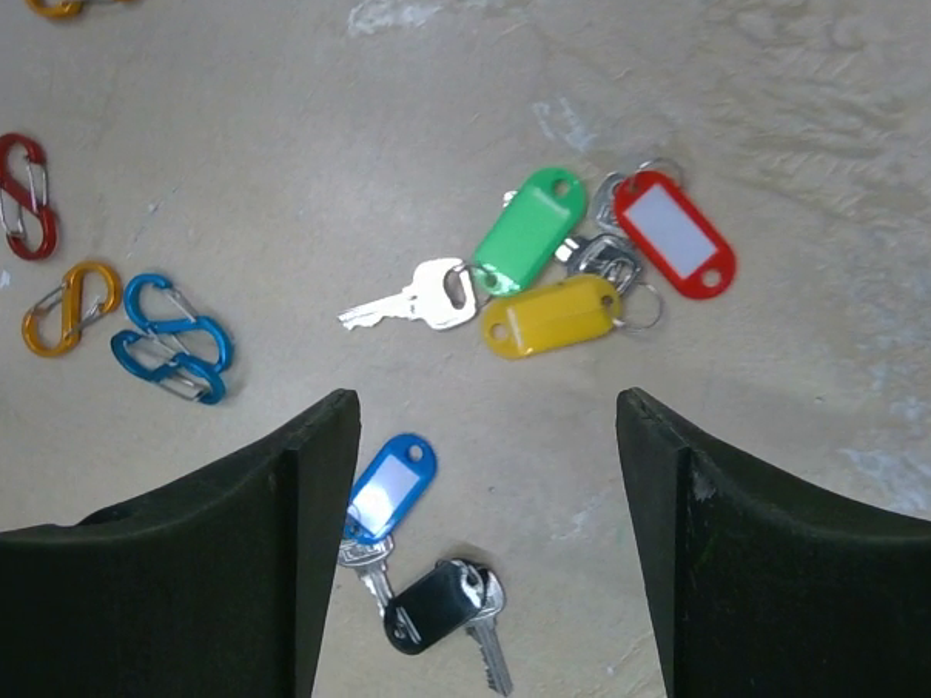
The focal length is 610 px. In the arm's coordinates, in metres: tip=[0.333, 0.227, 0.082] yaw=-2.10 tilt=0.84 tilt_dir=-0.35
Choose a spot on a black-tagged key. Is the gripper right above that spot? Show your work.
Black-tagged key: at (440, 610)
Where the gripper would land: (526, 367)
Offset right in the image ≈ -0.031 m
Offset up in the image ≈ -0.091 m
Image right, in the arm's axes = (cos(yaw), sin(yaw)) = (cos(-2.10), sin(-2.10)) = (-0.505, -0.863)
Image up, in the arm's axes = (-sin(yaw), cos(yaw)) = (0.863, -0.505)
Move = offset right × image right + offset up × image up = -0.031 × (-0.505, -0.863) + (-0.091) × (0.863, -0.505) = (-0.063, 0.073) m
Target = tip + move = (0.333, 0.227) + (-0.063, 0.073) = (0.270, 0.300) m
Distance to move = √((-0.063)² + 0.073²) = 0.096 m
Lined up (within 0.02 m)? 0.096 ≥ 0.02, so no
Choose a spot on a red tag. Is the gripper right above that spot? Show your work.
Red tag: at (675, 233)
Where the gripper would land: (526, 367)
Offset right in the image ≈ 0.051 m
Offset up in the image ≈ 0.046 m
Image right, in the arm's axes = (cos(yaw), sin(yaw)) = (cos(-2.10), sin(-2.10)) = (-0.505, -0.863)
Image up, in the arm's axes = (-sin(yaw), cos(yaw)) = (0.863, -0.505)
Move = offset right × image right + offset up × image up = 0.051 × (-0.505, -0.863) + 0.046 × (0.863, -0.505) = (0.014, -0.067) m
Target = tip + move = (0.333, 0.227) + (0.014, -0.067) = (0.347, 0.160) m
Distance to move = √(0.014² + (-0.067)²) = 0.068 m
Lined up (within 0.02 m)? 0.068 ≥ 0.02, so no
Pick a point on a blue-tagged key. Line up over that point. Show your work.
Blue-tagged key: at (383, 495)
Where the gripper would land: (526, 367)
Offset right in the image ≈ -0.054 m
Offset up in the image ≈ -0.050 m
Image right, in the arm's axes = (cos(yaw), sin(yaw)) = (cos(-2.10), sin(-2.10)) = (-0.505, -0.863)
Image up, in the arm's axes = (-sin(yaw), cos(yaw)) = (0.863, -0.505)
Move = offset right × image right + offset up × image up = -0.054 × (-0.505, -0.863) + (-0.050) × (0.863, -0.505) = (-0.016, 0.072) m
Target = tip + move = (0.333, 0.227) + (-0.016, 0.072) = (0.317, 0.299) m
Distance to move = √((-0.016)² + 0.072²) = 0.074 m
Lined up before moving (within 0.02 m)? 0.074 ≥ 0.02, so no
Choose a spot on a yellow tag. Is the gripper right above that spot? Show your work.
Yellow tag: at (551, 316)
Where the gripper would land: (526, 367)
Offset right in the image ≈ 0.010 m
Offset up in the image ≈ 0.019 m
Image right, in the arm's axes = (cos(yaw), sin(yaw)) = (cos(-2.10), sin(-2.10)) = (-0.505, -0.863)
Image up, in the arm's axes = (-sin(yaw), cos(yaw)) = (0.863, -0.505)
Move = offset right × image right + offset up × image up = 0.010 × (-0.505, -0.863) + 0.019 × (0.863, -0.505) = (0.011, -0.018) m
Target = tip + move = (0.333, 0.227) + (0.011, -0.018) = (0.344, 0.209) m
Distance to move = √(0.011² + (-0.018)²) = 0.021 m
Lined up (within 0.02 m)? 0.021 ≥ 0.02, so no
